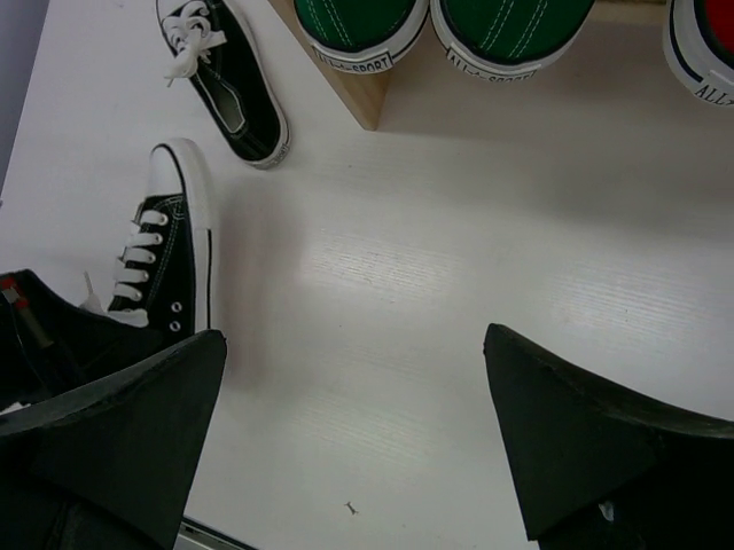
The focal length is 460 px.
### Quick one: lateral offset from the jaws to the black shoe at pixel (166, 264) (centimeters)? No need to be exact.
Probably 17 cm to the left.

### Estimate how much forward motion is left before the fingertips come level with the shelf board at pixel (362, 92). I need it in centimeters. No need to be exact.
The shelf board at pixel (362, 92): 31 cm.

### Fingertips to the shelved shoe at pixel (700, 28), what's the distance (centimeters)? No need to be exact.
17 cm from the fingertips.

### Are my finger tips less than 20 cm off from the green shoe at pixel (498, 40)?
yes

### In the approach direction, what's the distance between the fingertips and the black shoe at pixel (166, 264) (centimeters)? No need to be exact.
Close to 18 cm.

